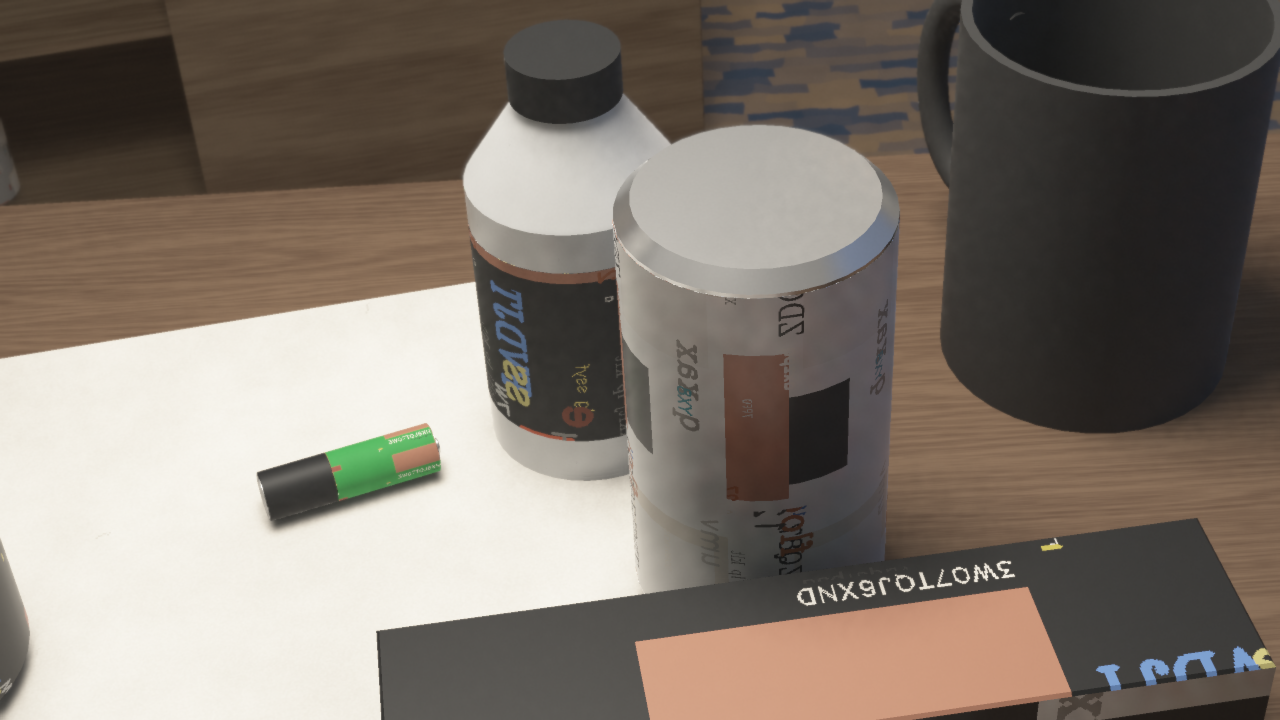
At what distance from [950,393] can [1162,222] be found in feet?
0.298

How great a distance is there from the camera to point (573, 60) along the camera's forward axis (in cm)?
50.2

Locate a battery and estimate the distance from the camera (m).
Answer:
(349,471), 0.552 m

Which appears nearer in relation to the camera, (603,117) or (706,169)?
(706,169)

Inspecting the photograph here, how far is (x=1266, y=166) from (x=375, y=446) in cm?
32.1

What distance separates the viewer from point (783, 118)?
186.7cm

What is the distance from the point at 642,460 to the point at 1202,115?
0.551 feet

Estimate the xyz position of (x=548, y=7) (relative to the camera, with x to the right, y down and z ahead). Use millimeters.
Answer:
(-77, -295, 1662)

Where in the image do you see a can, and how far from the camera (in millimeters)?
(756, 355), 442 millimeters

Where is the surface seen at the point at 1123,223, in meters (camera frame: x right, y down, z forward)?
(0.128, -0.036, 0.523)

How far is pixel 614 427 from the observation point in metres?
0.550

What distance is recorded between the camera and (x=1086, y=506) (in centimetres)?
54.7

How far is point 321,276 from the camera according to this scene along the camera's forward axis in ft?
2.120

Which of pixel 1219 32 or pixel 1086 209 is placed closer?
pixel 1086 209

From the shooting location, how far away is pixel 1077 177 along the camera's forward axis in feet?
1.698

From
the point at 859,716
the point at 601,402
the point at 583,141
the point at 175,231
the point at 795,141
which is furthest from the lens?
the point at 175,231

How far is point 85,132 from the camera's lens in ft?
6.203

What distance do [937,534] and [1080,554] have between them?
7.1cm

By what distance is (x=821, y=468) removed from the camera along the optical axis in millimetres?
467
